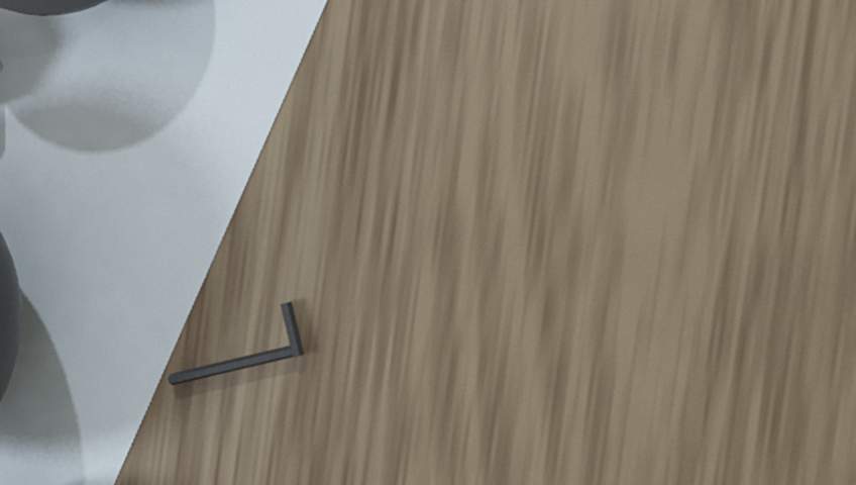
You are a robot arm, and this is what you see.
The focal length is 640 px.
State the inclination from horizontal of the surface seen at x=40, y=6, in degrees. 0
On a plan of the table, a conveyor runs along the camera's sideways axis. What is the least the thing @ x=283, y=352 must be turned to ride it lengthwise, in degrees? 14
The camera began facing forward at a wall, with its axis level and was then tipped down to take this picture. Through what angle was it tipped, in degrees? 82
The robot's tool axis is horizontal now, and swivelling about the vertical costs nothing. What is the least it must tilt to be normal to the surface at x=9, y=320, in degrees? 14
